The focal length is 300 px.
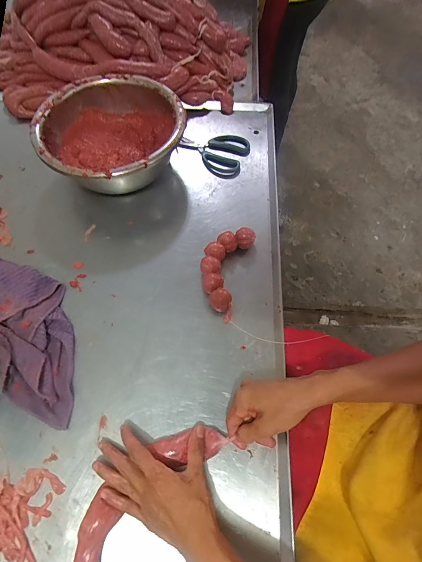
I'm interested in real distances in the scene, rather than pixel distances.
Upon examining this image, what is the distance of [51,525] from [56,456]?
0.080 meters

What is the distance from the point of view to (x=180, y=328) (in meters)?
0.499

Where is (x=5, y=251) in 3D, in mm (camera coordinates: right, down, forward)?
(-393, -56, 562)

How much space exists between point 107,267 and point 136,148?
0.290m

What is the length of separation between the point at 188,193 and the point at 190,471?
1.702ft

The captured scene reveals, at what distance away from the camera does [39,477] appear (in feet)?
1.293

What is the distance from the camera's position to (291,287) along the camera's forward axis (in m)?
1.444

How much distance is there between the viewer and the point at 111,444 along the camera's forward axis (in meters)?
0.406

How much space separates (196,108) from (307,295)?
97.2 centimetres

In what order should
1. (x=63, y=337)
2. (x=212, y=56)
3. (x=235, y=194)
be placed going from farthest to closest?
(x=212, y=56)
(x=235, y=194)
(x=63, y=337)

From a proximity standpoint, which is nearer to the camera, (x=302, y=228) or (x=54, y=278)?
(x=54, y=278)

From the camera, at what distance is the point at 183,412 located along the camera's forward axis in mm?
439

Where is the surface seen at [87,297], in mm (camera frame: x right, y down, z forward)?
(-219, 30, 520)

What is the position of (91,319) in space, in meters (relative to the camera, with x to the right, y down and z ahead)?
(-0.205, 0.067, 0.504)

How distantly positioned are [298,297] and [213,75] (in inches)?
38.50

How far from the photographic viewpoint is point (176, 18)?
2.266ft

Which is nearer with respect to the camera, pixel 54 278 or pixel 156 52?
pixel 54 278

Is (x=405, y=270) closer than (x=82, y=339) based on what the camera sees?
No

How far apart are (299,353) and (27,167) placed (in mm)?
680

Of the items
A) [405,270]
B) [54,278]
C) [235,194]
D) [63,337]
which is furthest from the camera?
[405,270]

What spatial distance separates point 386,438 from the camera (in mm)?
386

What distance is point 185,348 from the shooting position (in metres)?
0.483

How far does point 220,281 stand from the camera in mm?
513
